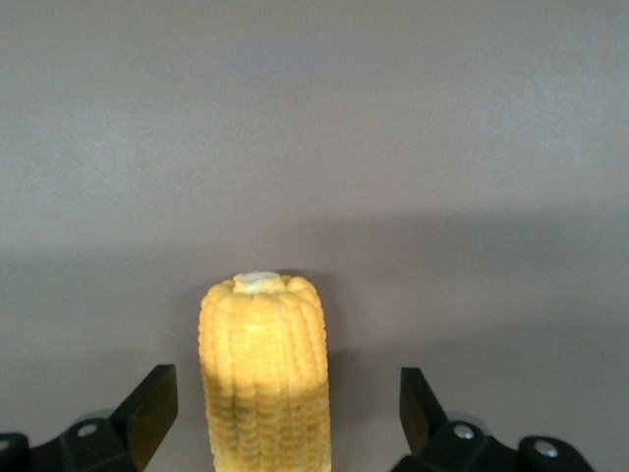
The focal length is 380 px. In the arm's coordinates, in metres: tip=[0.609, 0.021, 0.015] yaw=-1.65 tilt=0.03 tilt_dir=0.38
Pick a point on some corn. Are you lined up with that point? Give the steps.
Corn: at (262, 354)
Where the gripper would land: (291, 376)
Gap right in the picture ≈ -0.008 m
Gap up in the picture ≈ 0.020 m
Picture right, in the arm's axes = (cos(yaw), sin(yaw)) = (cos(-1.65), sin(-1.65)) = (-0.079, -0.997)
Picture up, in the arm's axes = (-sin(yaw), cos(yaw)) = (0.997, -0.079)
Move = gap right · picture right + gap up · picture up = -0.008 · (-0.079, -0.997) + 0.020 · (0.997, -0.079) = (0.021, 0.006) m
Goal = tip + move = (0.609, 0.021) + (0.021, 0.006) = (0.630, 0.027) m
Distance to move = √(0.021² + 0.006²) = 0.022 m
Lined up (within 0.02 m)? 0.022 ≥ 0.02, so no
